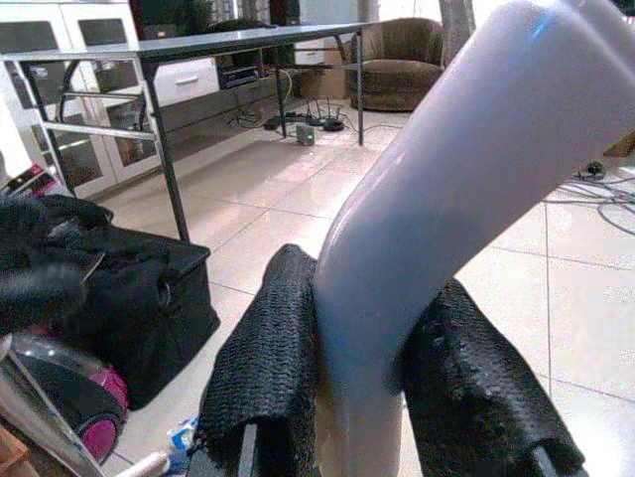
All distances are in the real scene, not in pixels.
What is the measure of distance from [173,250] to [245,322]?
37.11 inches

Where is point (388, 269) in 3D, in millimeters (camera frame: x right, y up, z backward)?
(12, -5, -65)

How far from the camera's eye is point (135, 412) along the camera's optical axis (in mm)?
850

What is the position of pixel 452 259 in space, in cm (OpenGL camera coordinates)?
(2.2, -0.4, -6.5)

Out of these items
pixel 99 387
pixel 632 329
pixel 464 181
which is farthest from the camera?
pixel 632 329

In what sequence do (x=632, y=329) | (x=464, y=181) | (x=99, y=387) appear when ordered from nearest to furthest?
1. (x=464, y=181)
2. (x=99, y=387)
3. (x=632, y=329)

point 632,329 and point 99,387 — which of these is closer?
point 99,387

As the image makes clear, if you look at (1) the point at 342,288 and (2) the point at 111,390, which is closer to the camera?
(1) the point at 342,288

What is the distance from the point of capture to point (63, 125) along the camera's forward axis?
1269mm

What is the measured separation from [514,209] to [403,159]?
1.9 cm

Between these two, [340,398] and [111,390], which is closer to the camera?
[340,398]

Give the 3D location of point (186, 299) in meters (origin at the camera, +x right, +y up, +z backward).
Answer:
(-0.295, -0.142, -0.905)

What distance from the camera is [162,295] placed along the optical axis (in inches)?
31.85

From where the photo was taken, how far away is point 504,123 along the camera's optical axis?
0.191 ft

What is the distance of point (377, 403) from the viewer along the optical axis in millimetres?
79

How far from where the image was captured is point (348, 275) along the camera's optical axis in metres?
0.068

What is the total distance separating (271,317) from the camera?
0.066 m

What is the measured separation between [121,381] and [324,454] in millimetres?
834

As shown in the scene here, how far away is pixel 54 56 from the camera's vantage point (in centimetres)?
108.9

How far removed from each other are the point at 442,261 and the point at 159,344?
884 mm

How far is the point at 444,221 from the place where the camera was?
6.1 centimetres

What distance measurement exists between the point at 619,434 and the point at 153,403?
3.054ft

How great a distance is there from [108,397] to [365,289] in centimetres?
83.6
